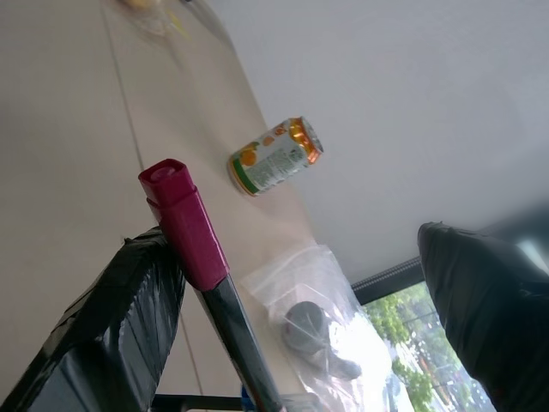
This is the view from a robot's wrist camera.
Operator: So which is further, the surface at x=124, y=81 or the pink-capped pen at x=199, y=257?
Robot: The surface at x=124, y=81.
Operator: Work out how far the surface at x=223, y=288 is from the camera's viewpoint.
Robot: 85 millimetres.
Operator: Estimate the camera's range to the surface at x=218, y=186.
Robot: 367 millimetres.
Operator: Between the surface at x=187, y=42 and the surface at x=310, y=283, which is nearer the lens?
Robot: The surface at x=310, y=283.
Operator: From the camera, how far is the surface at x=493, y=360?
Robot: 67 millimetres.
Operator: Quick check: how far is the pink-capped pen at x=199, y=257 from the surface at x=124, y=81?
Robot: 281 millimetres.
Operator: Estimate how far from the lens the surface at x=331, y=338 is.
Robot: 320 millimetres.
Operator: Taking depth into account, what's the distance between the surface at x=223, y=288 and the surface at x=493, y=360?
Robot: 60 millimetres.
